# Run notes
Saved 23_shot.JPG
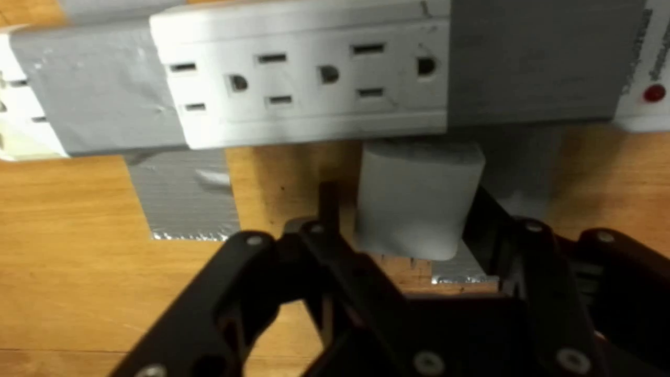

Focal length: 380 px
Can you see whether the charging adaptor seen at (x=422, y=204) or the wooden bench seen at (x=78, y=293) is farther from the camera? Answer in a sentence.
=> Of the charging adaptor seen at (x=422, y=204) and the wooden bench seen at (x=78, y=293), the more remote from the camera is the wooden bench.
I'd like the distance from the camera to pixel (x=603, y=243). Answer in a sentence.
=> Seen from the camera, pixel (x=603, y=243) lies at a depth of 4 in.
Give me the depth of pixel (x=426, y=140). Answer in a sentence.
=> Looking through the camera, pixel (x=426, y=140) is about 5 in away.
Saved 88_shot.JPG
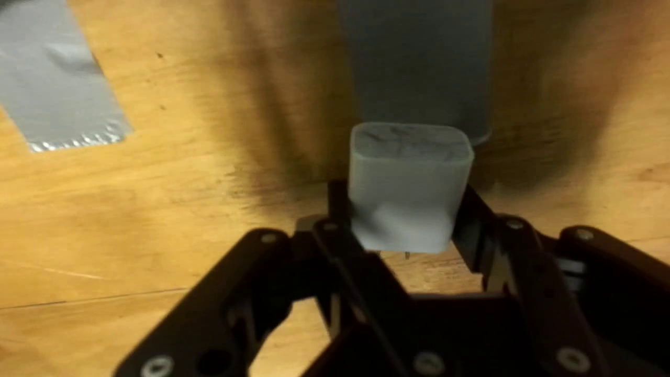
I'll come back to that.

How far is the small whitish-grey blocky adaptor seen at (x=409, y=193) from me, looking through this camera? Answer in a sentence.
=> The camera sees the small whitish-grey blocky adaptor seen at (x=409, y=193) at a depth of 5 in.
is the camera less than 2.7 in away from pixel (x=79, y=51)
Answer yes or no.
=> no
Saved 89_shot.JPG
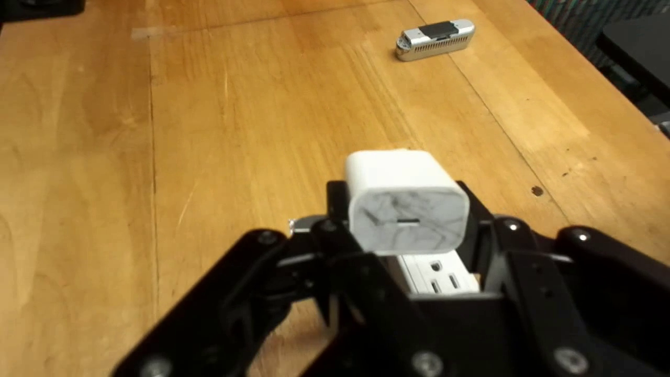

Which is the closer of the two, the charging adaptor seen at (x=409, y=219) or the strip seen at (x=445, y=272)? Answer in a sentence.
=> Of the charging adaptor seen at (x=409, y=219) and the strip seen at (x=445, y=272), the one in front from the camera's view is the charging adaptor.
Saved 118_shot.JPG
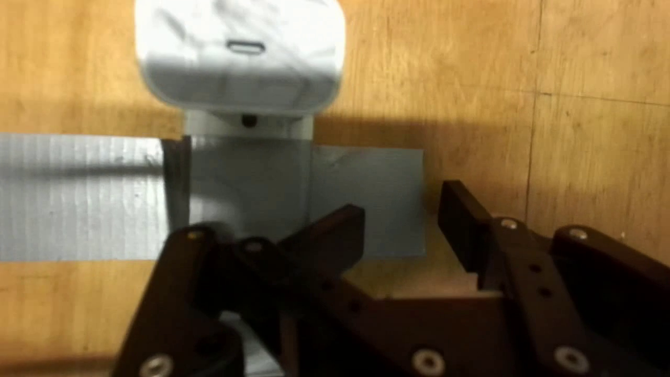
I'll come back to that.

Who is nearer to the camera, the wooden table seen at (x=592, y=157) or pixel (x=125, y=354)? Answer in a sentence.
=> Of the wooden table seen at (x=592, y=157) and pixel (x=125, y=354), the one in front from the camera's view is pixel (x=125, y=354).
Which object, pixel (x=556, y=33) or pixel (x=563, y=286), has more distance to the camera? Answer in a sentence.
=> In terms of distance to the camera, between pixel (x=556, y=33) and pixel (x=563, y=286) the larger belongs to pixel (x=556, y=33).
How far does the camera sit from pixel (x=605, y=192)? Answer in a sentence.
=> From the lens, pixel (x=605, y=192) is about 7 in away.
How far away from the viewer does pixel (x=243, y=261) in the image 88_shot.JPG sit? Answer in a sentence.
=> From where the picture was taken, pixel (x=243, y=261) in the image 88_shot.JPG is about 4 in away.
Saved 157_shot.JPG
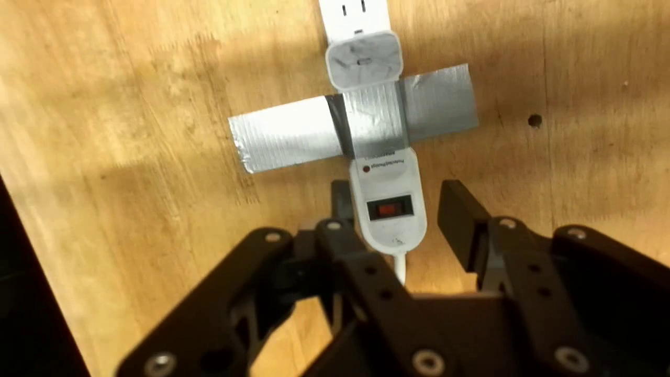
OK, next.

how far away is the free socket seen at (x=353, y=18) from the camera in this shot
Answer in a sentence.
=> The distance between the lens and the free socket seen at (x=353, y=18) is 10 in.
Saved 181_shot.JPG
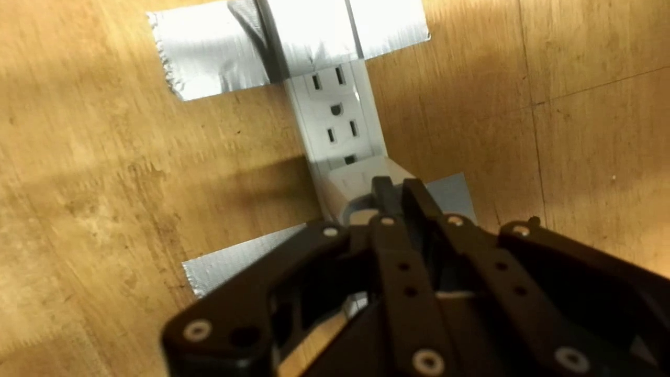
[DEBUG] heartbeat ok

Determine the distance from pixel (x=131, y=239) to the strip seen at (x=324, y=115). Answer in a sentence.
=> The segment joining pixel (x=131, y=239) and the strip seen at (x=324, y=115) has a length of 5 in.
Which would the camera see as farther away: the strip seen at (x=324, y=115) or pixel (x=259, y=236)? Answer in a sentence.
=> In this photo, of the strip seen at (x=324, y=115) and pixel (x=259, y=236), the more distant one is pixel (x=259, y=236).
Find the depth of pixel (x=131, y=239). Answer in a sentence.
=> Measured from the camera, pixel (x=131, y=239) is 9 in away.
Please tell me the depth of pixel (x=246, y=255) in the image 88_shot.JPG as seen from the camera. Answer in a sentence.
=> The estimated depth of pixel (x=246, y=255) in the image 88_shot.JPG from the camera is 4 in.
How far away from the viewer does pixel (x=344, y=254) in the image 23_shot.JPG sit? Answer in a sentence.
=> Pixel (x=344, y=254) in the image 23_shot.JPG has a depth from the camera of 4 in.
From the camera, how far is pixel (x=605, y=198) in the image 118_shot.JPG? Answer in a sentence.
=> Pixel (x=605, y=198) in the image 118_shot.JPG lies at roughly 7 in from the camera.
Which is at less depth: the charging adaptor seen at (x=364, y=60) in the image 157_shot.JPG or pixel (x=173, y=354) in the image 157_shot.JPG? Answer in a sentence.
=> For the charging adaptor seen at (x=364, y=60) in the image 157_shot.JPG versus pixel (x=173, y=354) in the image 157_shot.JPG, closer to the camera is pixel (x=173, y=354) in the image 157_shot.JPG.
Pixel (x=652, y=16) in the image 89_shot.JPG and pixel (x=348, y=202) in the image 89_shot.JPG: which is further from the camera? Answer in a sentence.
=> Of pixel (x=652, y=16) in the image 89_shot.JPG and pixel (x=348, y=202) in the image 89_shot.JPG, the more remote from the camera is pixel (x=652, y=16) in the image 89_shot.JPG.
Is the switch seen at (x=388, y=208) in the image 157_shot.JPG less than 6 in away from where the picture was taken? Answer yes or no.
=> no
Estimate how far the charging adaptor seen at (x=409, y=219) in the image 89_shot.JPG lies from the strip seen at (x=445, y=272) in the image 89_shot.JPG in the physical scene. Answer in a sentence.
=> A straight line from the strip seen at (x=445, y=272) in the image 89_shot.JPG to the charging adaptor seen at (x=409, y=219) in the image 89_shot.JPG would be 5 in long.
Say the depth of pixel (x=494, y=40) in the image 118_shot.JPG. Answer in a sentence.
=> The distance from the camera to pixel (x=494, y=40) in the image 118_shot.JPG is 7 in.
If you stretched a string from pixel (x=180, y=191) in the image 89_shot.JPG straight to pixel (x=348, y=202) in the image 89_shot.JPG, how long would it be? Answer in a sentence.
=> As the crow flies, pixel (x=180, y=191) in the image 89_shot.JPG to pixel (x=348, y=202) in the image 89_shot.JPG is 8 in.
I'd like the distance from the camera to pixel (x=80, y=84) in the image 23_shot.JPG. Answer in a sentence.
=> The range from the camera to pixel (x=80, y=84) in the image 23_shot.JPG is 5 in.
